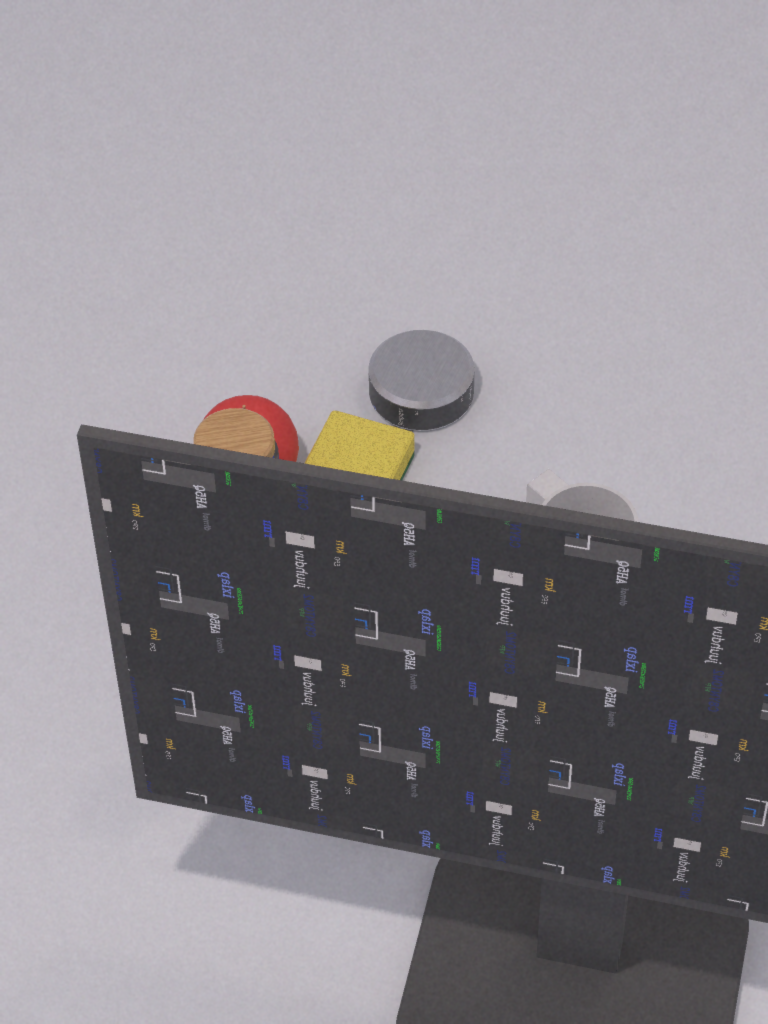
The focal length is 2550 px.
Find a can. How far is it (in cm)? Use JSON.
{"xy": [421, 380], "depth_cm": 202.7}
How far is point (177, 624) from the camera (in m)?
1.505
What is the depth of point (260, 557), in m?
1.433
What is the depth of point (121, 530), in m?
1.445
